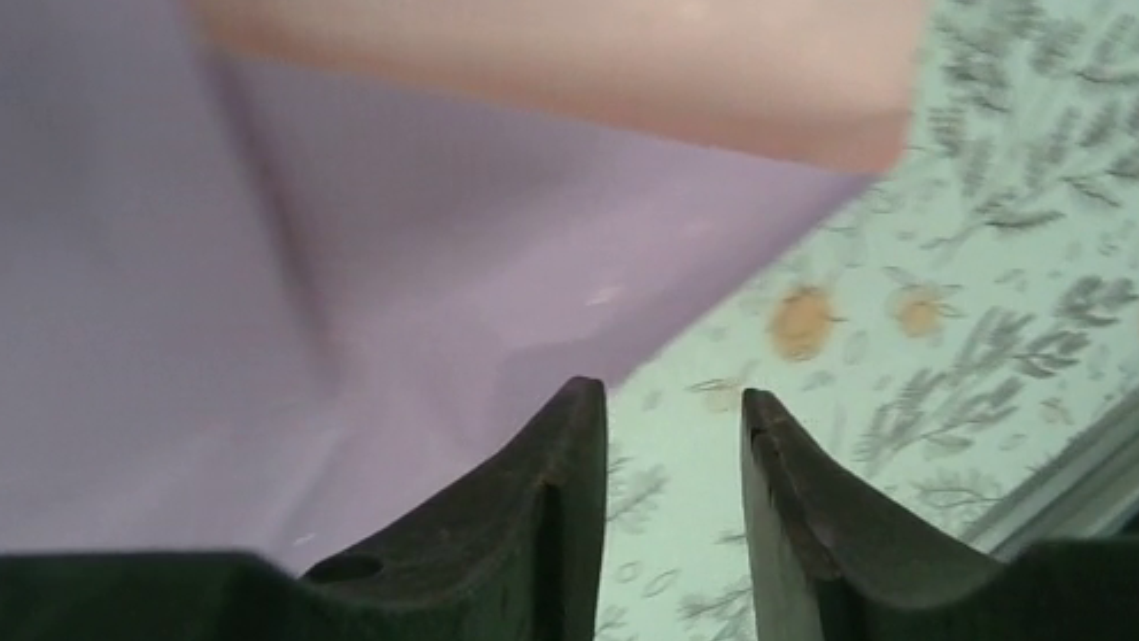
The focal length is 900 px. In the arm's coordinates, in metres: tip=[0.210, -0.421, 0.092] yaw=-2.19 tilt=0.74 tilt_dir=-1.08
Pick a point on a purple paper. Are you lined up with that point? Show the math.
Purple paper: pixel (251, 299)
Where the gripper would land if it went straight down: (590, 331)
Error right in the picture ≈ -0.065 m
Error up in the picture ≈ 0.013 m
Picture right, in the arm's axes = (cos(yaw), sin(yaw)) = (cos(-2.19), sin(-2.19)) = (-0.580, -0.814)
Picture up, in the arm's axes = (-sin(yaw), cos(yaw)) = (0.814, -0.580)
Move = error right × picture right + error up × picture up = -0.065 × (-0.580, -0.814) + 0.013 × (0.814, -0.580) = (0.048, 0.045) m
New position = tip + move = (0.210, -0.421) + (0.048, 0.045) = (0.258, -0.376) m
Distance to move = √(0.048² + 0.045²) = 0.066 m
Lined up (within 0.02 m)? 0.066 ≥ 0.02, so no
